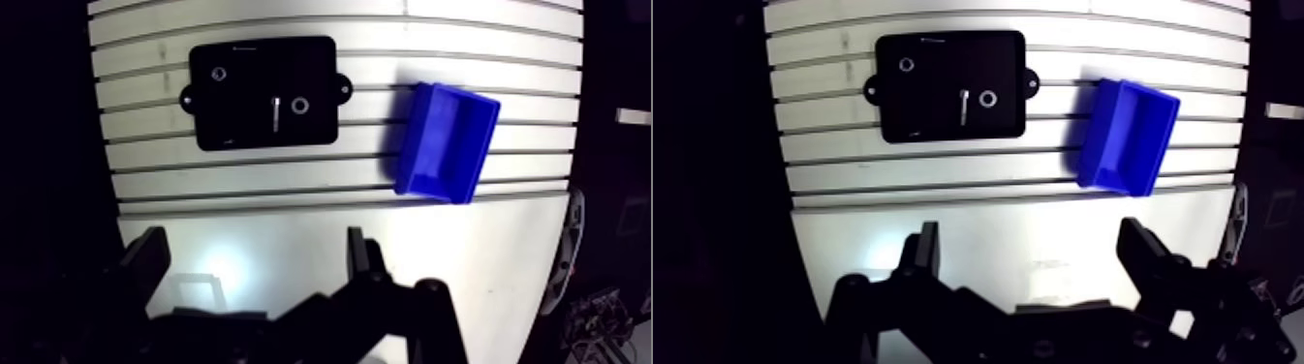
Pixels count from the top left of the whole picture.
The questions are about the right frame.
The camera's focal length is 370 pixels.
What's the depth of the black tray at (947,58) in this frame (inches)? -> 18.9 in.
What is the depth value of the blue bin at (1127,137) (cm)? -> 53.9 cm.
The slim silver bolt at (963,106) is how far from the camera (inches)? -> 19.7 in.
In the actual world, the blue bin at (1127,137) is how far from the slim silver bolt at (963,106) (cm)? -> 26.0 cm.
